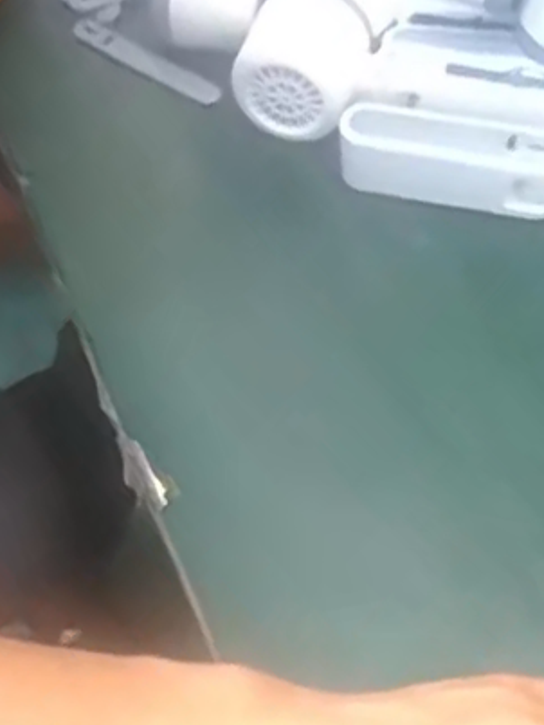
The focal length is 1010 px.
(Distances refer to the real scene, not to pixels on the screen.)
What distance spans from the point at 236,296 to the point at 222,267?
1.7 centimetres

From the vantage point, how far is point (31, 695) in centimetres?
31.0

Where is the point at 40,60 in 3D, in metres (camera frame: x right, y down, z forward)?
(-0.123, -0.160, 0.548)

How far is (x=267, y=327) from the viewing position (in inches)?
18.91

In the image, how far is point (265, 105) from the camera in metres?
0.49

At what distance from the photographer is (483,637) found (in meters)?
0.40

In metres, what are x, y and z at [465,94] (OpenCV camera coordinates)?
(0.090, -0.124, 0.481)

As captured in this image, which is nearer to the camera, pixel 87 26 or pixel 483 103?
pixel 483 103

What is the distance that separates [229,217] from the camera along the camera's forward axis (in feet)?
1.64

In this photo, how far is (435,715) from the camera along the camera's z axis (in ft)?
1.00

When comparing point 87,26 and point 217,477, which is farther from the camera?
point 87,26

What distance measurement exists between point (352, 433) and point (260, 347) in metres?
0.06

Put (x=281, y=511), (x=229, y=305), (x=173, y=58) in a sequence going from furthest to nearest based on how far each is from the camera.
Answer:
(x=173, y=58)
(x=229, y=305)
(x=281, y=511)

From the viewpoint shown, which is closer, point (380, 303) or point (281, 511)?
point (281, 511)

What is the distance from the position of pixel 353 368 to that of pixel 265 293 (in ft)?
0.19

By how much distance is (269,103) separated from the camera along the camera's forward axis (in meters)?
0.49

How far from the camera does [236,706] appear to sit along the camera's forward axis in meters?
0.31

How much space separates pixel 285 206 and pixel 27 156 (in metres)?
0.13

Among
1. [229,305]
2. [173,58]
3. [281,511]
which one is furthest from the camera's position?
[173,58]

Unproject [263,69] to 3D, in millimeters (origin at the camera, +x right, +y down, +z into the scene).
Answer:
(-4, -136, 484)

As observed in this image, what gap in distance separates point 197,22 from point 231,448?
0.22 metres

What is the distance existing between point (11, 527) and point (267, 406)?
26.5 cm

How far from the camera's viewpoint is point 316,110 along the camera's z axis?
1.623 feet
